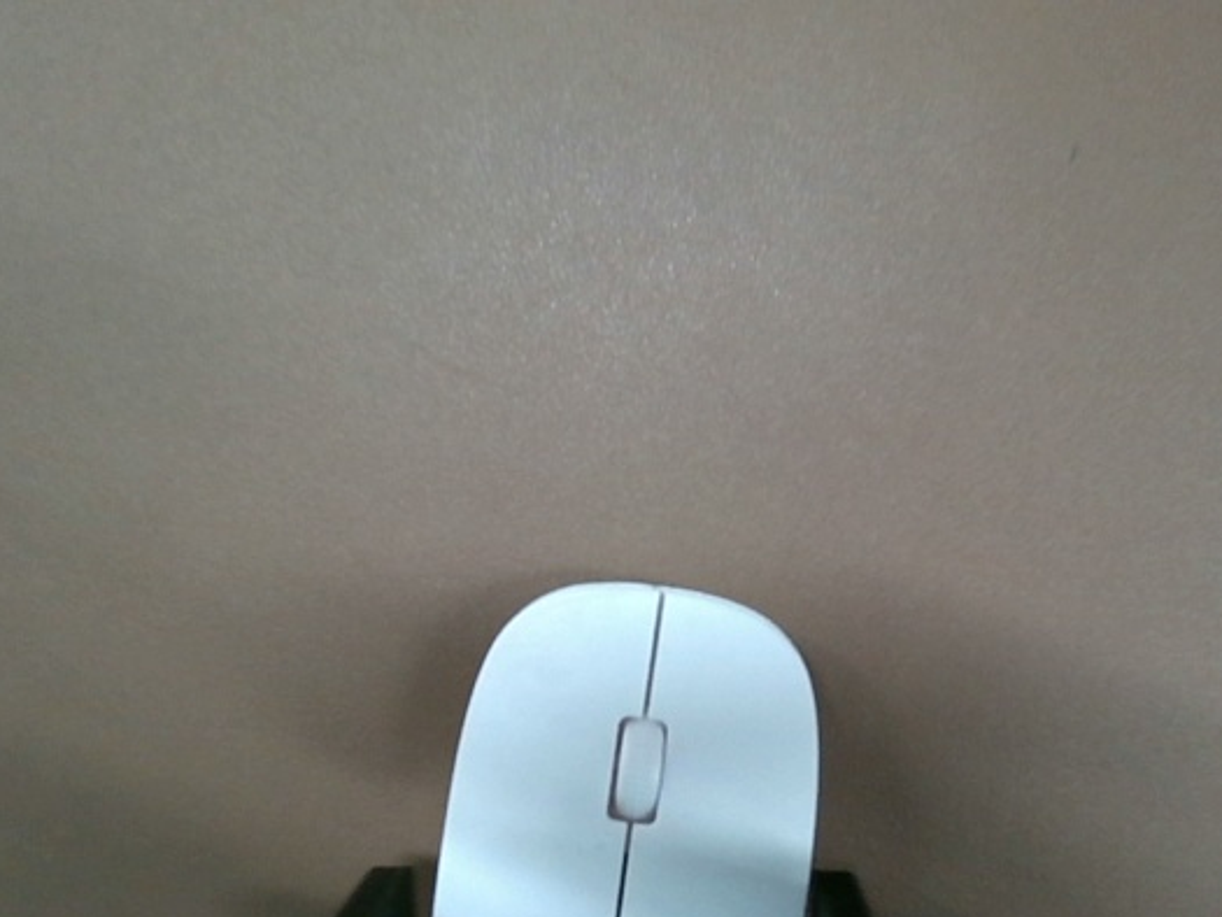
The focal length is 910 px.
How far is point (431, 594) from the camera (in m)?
0.156
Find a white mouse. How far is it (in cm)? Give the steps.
Pixel: (631, 820)
Edge pixels: (442, 842), (809, 873)
Size in the image = √((809 - 442)² + (873 - 842)²) = 368 px
Physical size ≈ 6.0 cm
Depth = focal length · physical size / size in the image = 910 · 6.0 / 368 = 14.8 cm
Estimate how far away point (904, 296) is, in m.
0.149
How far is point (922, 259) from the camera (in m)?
0.148
